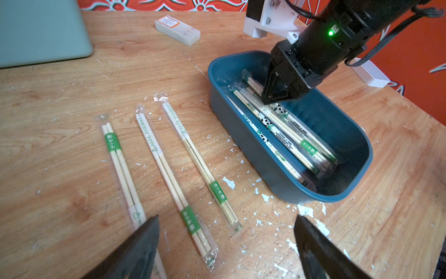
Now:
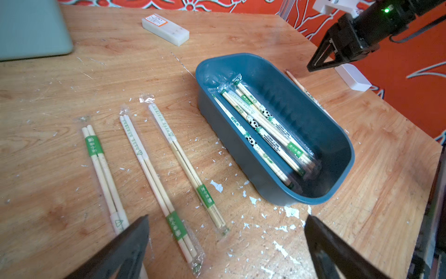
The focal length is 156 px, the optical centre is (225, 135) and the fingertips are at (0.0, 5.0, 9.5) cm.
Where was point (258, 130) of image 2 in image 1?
[269, 127]
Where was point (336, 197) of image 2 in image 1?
[352, 196]
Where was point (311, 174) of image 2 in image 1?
[325, 173]
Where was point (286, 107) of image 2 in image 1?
[299, 105]
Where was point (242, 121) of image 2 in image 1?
[253, 118]
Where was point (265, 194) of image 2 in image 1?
[278, 191]
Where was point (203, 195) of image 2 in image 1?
[216, 191]
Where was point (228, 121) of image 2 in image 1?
[240, 119]
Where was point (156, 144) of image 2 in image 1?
[170, 141]
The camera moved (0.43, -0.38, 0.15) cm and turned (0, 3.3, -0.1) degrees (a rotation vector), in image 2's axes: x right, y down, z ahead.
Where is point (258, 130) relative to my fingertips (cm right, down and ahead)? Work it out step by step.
Match in image 1: (269, 127)
Lens distortion: small
Without the rotation = (269, 127) rotated by (0, -3.3, 0.1) degrees = (259, 127)
Disparity in y = 127 − 130 = -3 px, too small to triangulate
Depth ≈ 27.8 cm
Right of the camera = (x − centre x) × depth ÷ focal length = (258 − 225) × 27.8 ÷ 156 = 5.9 cm
Down from the camera = (y − centre y) × depth ÷ focal length = (130 − 135) × 27.8 ÷ 156 = -0.9 cm
From the fingertips = (right, down, depth) − fingertips = (5.9, -0.9, 27.8) − (0.0, 5.0, 9.5) = (5.9, -5.9, 18.3) cm
Between the fingers? no
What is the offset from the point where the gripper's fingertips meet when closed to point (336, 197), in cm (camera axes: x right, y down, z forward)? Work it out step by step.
Match in image 1: (352, 196)
Lens distortion: small
Without the rotation = (352, 196) rotated by (0, -3.3, 0.1) degrees = (338, 194)
Disparity in y = 194 − 197 = -3 px, too small to triangulate
Depth ≈ 25.6 cm
Right of the camera ≈ 18.3 cm
Down from the camera ≈ 9.5 cm
From the fingertips = (right, down, depth) − fingertips = (18.3, 9.5, 25.6) − (0.0, 5.0, 9.5) = (18.3, 4.5, 16.1) cm
Between the fingers? no
